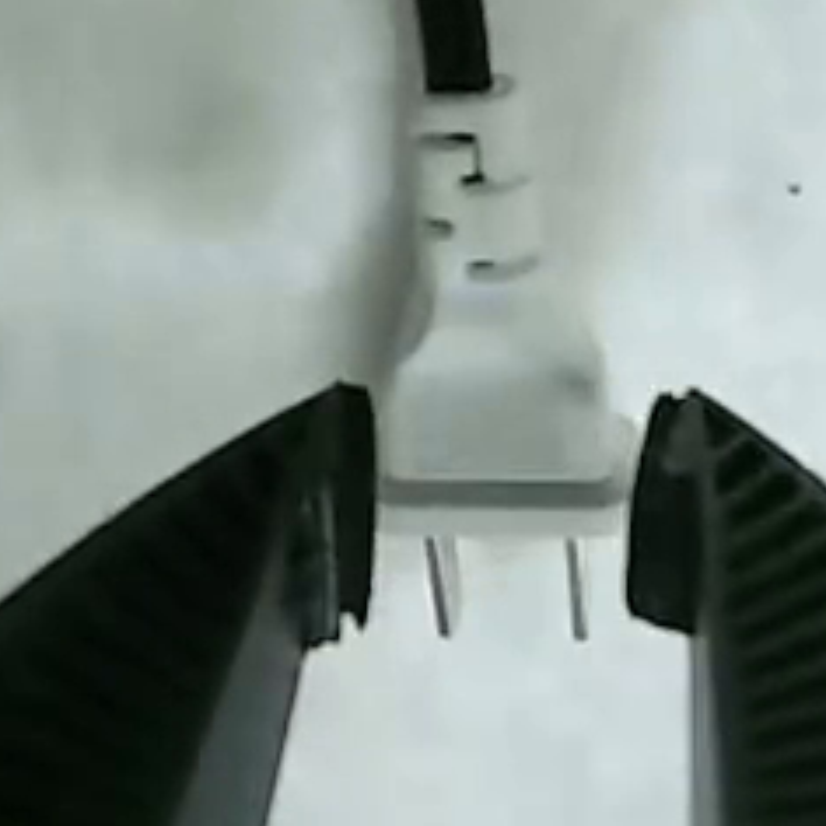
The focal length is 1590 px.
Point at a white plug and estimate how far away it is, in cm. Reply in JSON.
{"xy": [509, 446], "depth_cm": 12.9}
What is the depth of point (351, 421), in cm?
12.5
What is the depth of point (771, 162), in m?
0.130
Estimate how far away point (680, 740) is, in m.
0.167
